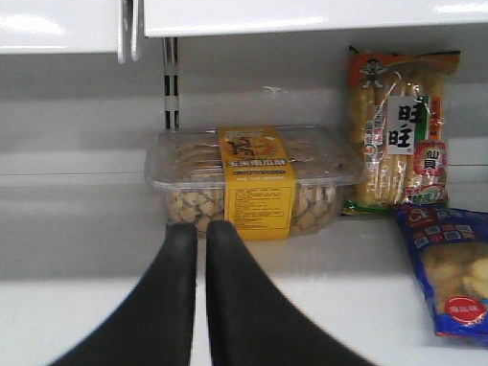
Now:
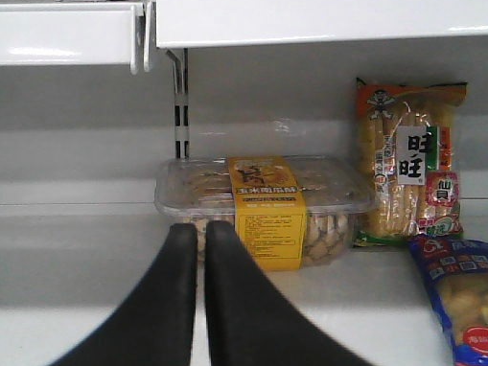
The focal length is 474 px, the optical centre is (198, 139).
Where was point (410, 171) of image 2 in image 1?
[400, 141]
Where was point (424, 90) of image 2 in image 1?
[416, 59]
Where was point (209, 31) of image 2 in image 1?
[200, 19]
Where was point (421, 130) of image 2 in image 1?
[412, 100]
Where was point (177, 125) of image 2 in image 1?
[167, 94]
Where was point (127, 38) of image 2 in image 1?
[113, 25]
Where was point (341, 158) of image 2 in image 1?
[332, 128]
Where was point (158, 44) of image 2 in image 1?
[147, 32]
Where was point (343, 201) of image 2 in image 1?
[332, 174]
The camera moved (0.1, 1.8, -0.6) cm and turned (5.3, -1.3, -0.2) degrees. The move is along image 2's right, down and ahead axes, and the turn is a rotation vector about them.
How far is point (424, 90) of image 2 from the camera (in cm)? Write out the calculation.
Same point in image 1: (416, 59)
Lens distortion: small
With the camera's turn undone = (416, 59) rotated by (-5.3, 1.3, 0.2) degrees = (427, 104)
Parallax in y = 104 - 90 = 14 px
Pixels from centre = 104 - 139 = -35 px
Depth = (focal length * move down - pixels from centre * move ahead) / parallax = (474 * 1.8 - (-35) * (-0.6)) / 14 = (853.2 - 21) / 14 = 832.2 / 14 = 59.4 cm
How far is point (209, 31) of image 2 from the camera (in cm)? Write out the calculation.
Same point in image 1: (200, 19)
Lens distortion: small
With the camera's turn undone = (200, 19) rotated by (-5.3, 1.3, 0.2) degrees = (211, 65)
Parallax in y = 65 - 31 = 34 px
Pixels from centre = 65 - 139 = -74 px
Depth = (focal length * move down - pixels from centre * move ahead) / parallax = (474 * 1.8 - (-74) * (-0.6)) / 34 = (853.2 - 44.4) / 34 = 808.8 / 34 = 23.8 cm
